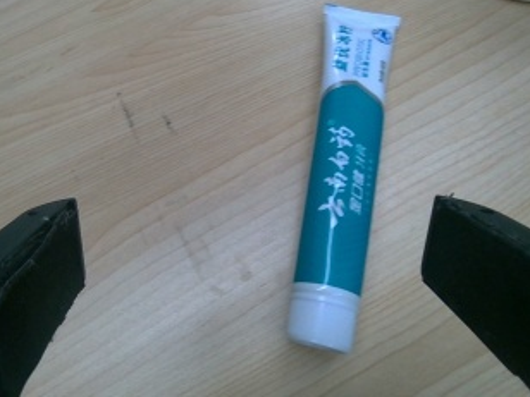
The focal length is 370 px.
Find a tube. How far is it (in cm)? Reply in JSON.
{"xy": [358, 31], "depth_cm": 21.8}
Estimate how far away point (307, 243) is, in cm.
17.1
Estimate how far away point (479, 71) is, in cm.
21.4
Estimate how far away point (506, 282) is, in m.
0.071
